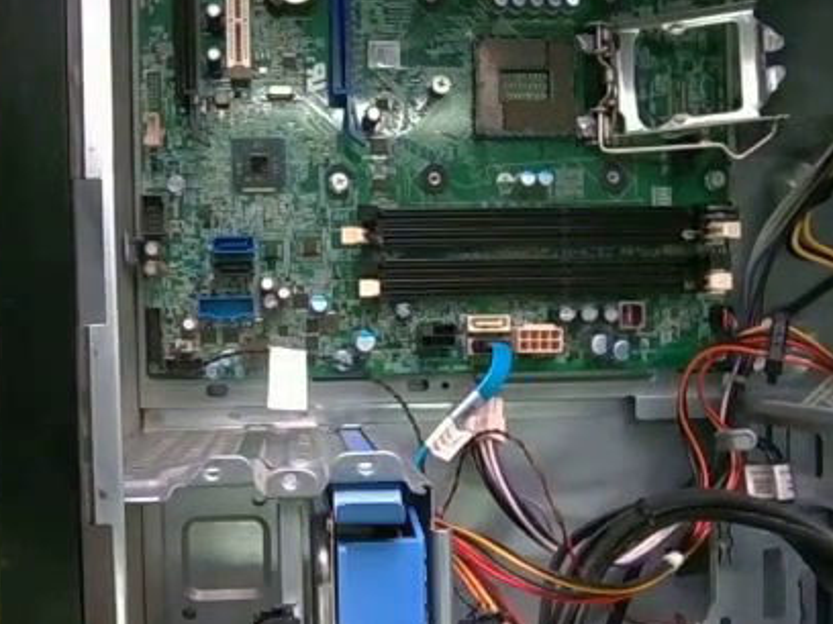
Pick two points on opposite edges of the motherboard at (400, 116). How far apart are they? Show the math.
Real size ~ 23.2 cm
Opposite edges: (139, 116), (715, 116)
Apparent size = 715 - 139 = 576 px
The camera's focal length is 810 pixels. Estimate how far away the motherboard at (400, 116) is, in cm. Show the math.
Distance from the camera = focal length * real size / apparent size = 810 * 23.2 / 576 = 32.6 cm
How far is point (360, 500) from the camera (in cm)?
18.7
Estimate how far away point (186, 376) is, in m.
0.326
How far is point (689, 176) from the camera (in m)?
0.335
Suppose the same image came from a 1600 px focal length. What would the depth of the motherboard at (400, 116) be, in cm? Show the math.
Distance from the camera = focal length * real size / apparent size = 1600 * 23.2 / 576 = 64.4 cm
